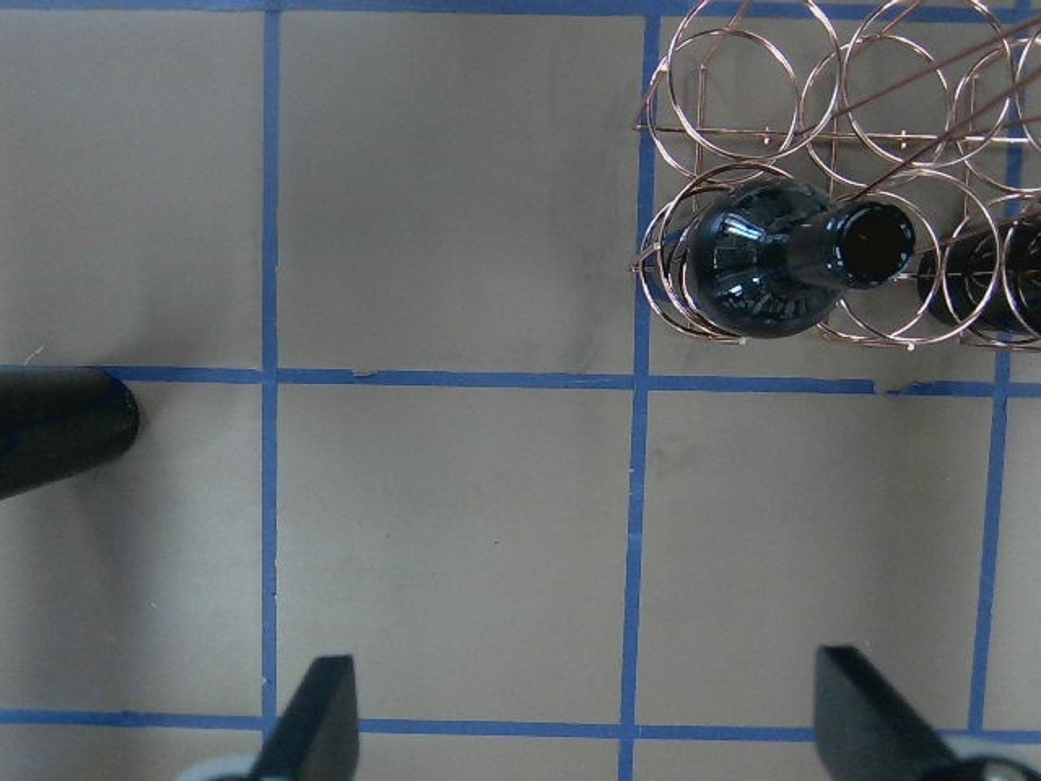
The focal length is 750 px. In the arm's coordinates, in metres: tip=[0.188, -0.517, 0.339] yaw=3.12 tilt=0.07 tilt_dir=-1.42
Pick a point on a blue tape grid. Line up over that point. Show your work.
Blue tape grid: at (269, 375)
Spot straight below the gripper: (550, 467)
Gap right in the picture ≈ -0.185 m
Gap up in the picture ≈ 0.064 m
Picture right, in the arm's axes = (cos(yaw), sin(yaw)) = (cos(3.12), sin(3.12)) = (-1.000, 0.022)
Picture up, in the arm's axes = (-sin(yaw), cos(yaw)) = (-0.022, -1.000)
Move = gap right · picture right + gap up · picture up = -0.185 · (-1.000, 0.022) + 0.064 · (-0.022, -1.000) = (0.184, -0.068) m
New position = tip + move = (0.188, -0.517) + (0.184, -0.068) = (0.372, -0.585) m
Distance to move = √(0.184² + (-0.068)²) = 0.196 m
Lined up to begin with (within 0.02 m)? 0.196 ≥ 0.02, so no
